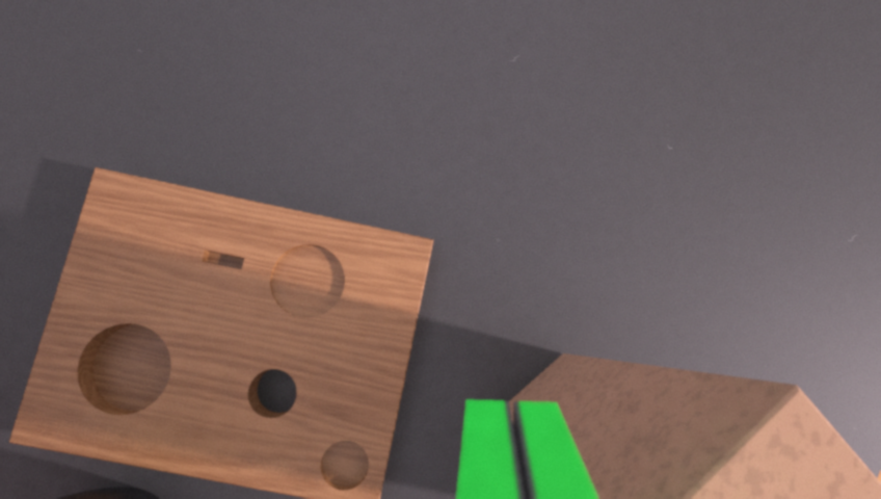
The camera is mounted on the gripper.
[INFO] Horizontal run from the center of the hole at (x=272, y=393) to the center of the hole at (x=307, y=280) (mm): 51 millimetres
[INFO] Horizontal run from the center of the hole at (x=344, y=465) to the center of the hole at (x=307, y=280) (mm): 81 millimetres
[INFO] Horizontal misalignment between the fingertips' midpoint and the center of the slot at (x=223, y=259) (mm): 109 millimetres
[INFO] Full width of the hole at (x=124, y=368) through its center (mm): 38 millimetres
